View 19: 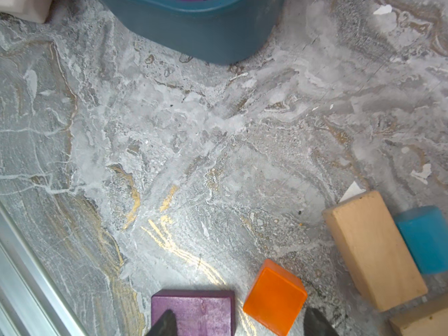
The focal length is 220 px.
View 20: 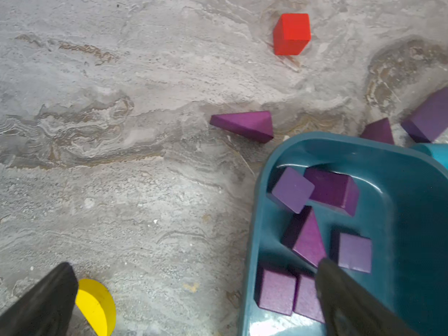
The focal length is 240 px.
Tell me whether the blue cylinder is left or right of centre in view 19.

right

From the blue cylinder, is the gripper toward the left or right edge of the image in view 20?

left

